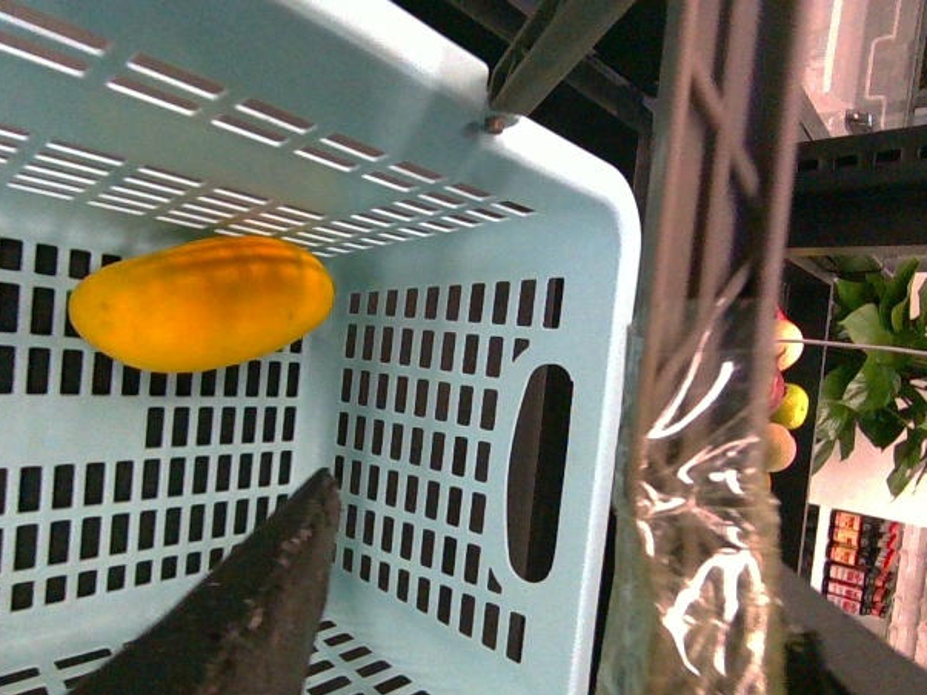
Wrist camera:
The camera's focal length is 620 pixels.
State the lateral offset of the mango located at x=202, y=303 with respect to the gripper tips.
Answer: Left by 11.4 centimeters
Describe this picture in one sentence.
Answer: A yellow-orange fruit that looks like a mango lies in a pale blue plastic basket with slotted sides, with dark gripper parts in front and green leaves and other fruit off to the right.
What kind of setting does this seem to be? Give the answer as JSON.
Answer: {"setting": "indoors, possibly a shop or a mock shop, with fruit, leafy greenery and rows of packaged items in the background"}
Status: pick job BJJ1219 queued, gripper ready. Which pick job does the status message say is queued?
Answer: The queued pick job is BJJ1219.
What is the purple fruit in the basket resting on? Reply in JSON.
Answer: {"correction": "The fruit in the basket is yellow-orange, not purple", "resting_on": "the slotted bottom of the basket"}
